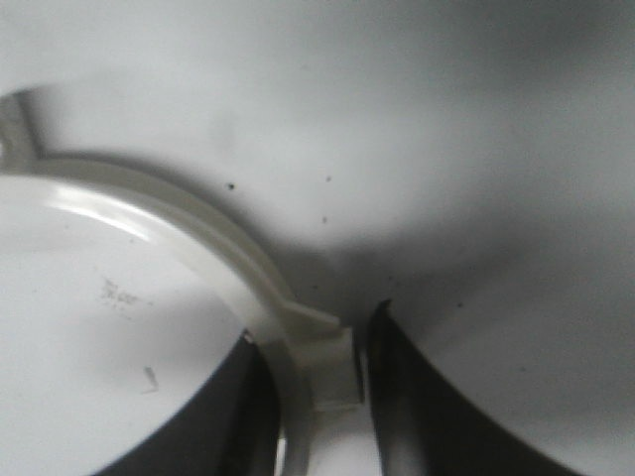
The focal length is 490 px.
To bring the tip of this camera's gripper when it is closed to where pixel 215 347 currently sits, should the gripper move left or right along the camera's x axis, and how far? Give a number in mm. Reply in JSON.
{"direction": "left", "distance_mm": 30}

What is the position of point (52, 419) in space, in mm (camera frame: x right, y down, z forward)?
(-76, 56, 144)

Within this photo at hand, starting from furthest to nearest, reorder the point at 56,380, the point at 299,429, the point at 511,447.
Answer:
the point at 56,380 → the point at 299,429 → the point at 511,447

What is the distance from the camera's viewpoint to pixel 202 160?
118 mm

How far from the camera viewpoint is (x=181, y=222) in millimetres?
107

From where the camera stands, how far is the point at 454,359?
0.13 m

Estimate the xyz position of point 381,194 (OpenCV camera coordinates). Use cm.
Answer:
(1.6, -0.8, 11.9)

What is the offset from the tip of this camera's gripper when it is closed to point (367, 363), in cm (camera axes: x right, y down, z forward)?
(1.1, 0.4, 1.0)

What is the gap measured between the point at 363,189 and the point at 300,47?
0.04m

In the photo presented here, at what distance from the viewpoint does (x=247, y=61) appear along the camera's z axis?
4.38 inches

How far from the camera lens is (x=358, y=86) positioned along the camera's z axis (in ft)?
0.37

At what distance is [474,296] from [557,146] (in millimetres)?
41

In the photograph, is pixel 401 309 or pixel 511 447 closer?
pixel 511 447

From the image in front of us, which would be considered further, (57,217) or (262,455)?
(57,217)

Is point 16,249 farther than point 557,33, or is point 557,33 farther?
point 16,249

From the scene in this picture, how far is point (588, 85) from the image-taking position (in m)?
0.11

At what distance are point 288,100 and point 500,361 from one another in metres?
0.09

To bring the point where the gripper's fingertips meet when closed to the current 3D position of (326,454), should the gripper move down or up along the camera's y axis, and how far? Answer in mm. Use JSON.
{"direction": "down", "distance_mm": 31}

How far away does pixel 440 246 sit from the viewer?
0.401 ft

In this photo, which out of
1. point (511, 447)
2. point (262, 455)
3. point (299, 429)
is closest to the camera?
point (511, 447)

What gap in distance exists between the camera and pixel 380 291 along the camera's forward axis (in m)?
0.13

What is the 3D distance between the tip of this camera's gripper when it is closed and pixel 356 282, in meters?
0.02

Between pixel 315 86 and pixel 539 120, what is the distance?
0.171ft

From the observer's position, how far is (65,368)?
0.455ft

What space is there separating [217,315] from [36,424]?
0.07 meters

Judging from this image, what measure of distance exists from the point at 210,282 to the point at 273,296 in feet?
0.05

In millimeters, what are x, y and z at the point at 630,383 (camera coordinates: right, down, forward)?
(84, 42, 131)
